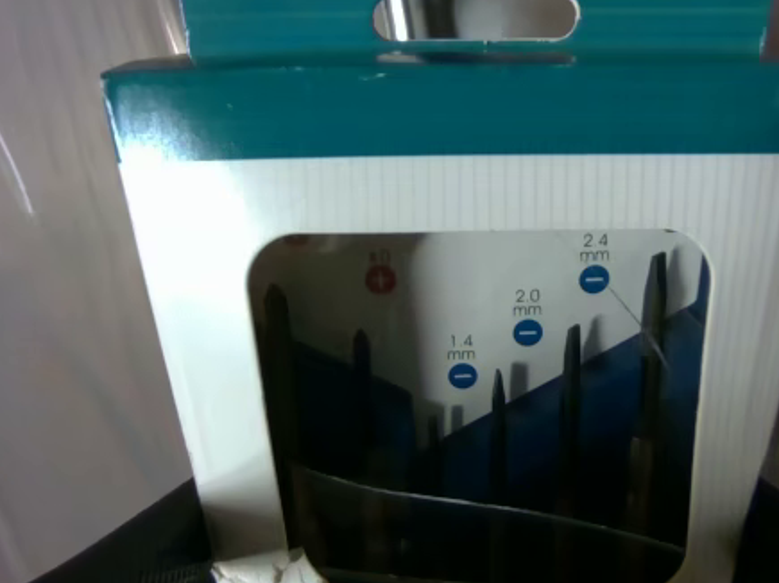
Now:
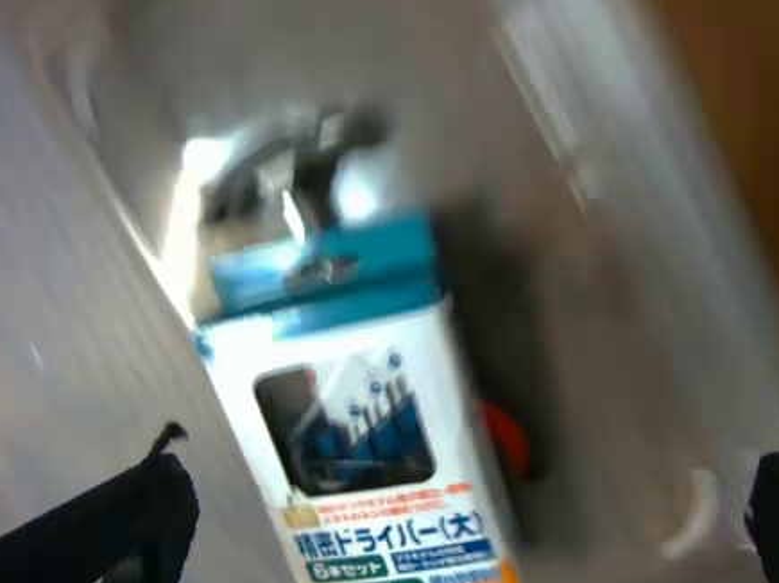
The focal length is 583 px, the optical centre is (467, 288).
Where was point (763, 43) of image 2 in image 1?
out of view
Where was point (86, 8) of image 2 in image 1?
out of view
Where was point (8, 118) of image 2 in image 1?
out of view
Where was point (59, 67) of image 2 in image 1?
out of view
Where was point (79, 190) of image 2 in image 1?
out of view
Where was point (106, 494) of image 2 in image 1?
on the gripper
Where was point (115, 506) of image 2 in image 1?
on the gripper
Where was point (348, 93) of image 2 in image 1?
out of view
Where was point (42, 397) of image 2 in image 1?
out of view
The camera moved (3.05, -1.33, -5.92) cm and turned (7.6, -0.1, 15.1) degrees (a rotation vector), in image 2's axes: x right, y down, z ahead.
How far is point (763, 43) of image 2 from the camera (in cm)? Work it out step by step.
Same point in image 1: out of view, so can't triangulate
Depth ≈ 18.1 cm
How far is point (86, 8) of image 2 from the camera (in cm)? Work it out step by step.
Same point in image 1: out of view, so can't triangulate
Depth ≈ 20.5 cm
